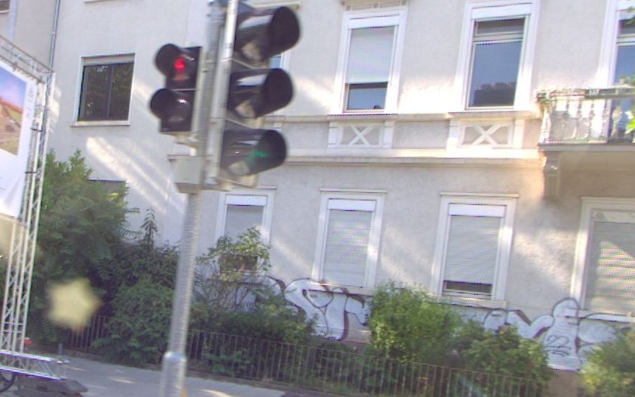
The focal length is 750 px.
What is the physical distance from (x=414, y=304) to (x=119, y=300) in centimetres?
570

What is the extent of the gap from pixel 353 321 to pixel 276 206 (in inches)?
123

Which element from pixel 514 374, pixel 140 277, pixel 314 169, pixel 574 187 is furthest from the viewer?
pixel 314 169

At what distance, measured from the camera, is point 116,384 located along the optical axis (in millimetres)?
11281

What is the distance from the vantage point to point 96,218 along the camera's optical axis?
14594mm

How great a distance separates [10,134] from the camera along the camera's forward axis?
310 inches

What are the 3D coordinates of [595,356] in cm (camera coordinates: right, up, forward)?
(471, -268, 1398)

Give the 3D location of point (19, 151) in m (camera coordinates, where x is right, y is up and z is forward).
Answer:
(-3.30, 0.55, 8.05)

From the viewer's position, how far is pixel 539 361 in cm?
1348

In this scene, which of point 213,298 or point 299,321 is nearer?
point 299,321

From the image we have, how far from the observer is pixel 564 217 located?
51.6 ft

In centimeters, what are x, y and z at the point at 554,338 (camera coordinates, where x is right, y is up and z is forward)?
(445, -262, 1532)

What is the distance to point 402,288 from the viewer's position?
1568 centimetres

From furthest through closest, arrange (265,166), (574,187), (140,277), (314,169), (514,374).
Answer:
(314,169) > (574,187) > (140,277) > (514,374) > (265,166)

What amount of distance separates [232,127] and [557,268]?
1194 centimetres

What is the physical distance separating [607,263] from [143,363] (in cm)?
883

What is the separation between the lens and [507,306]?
15.7 m

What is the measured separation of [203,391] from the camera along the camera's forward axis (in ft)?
38.5

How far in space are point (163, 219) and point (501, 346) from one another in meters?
8.58

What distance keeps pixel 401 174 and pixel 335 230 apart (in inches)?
70.1

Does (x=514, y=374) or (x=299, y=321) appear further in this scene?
(x=299, y=321)

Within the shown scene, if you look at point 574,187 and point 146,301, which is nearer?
point 146,301

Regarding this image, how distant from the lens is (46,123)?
867 cm
